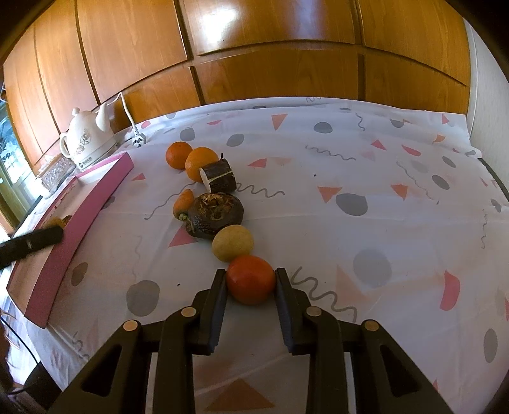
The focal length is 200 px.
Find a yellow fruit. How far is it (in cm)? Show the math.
Pixel: (234, 242)
Endpoints: (212, 250), (251, 235)
Apparent size = √((251 − 212)² + (250 − 235)²) = 42 px
Actual size ≈ 2.8 cm
Distance from the camera = focal length × actual size ÷ apparent size = 200 × 2.8 ÷ 42 = 13.3 cm
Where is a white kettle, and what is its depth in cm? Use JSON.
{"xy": [94, 131], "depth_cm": 35.0}
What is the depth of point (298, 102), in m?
0.353
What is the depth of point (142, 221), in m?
0.183
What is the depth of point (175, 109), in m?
0.430
